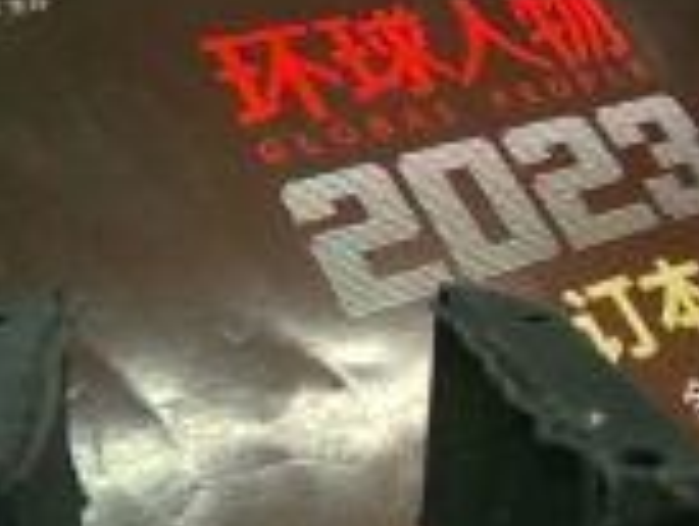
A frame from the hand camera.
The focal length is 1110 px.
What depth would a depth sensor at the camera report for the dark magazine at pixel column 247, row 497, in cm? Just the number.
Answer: 13.1
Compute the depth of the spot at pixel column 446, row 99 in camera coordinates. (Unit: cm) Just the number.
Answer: 17.7
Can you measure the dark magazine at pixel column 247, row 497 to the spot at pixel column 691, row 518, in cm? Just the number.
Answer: 6.7
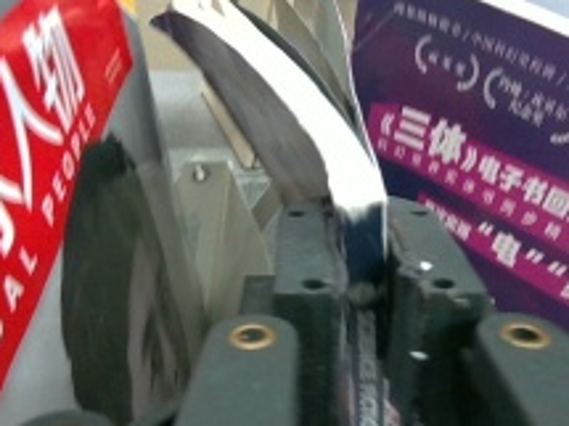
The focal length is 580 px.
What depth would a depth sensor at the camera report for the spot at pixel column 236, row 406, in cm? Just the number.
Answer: 6.2
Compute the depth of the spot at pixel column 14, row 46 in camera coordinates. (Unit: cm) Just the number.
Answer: 12.4
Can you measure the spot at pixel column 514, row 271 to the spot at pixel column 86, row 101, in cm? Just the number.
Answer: 16.9
